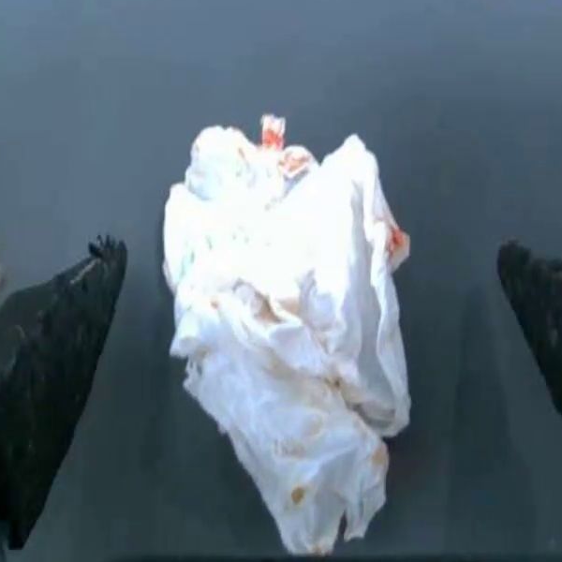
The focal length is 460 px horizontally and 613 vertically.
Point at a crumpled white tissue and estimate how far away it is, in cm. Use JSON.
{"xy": [290, 333], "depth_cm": 9.3}
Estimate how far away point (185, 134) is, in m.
0.14
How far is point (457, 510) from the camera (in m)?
0.10
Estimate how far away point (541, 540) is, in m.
0.10
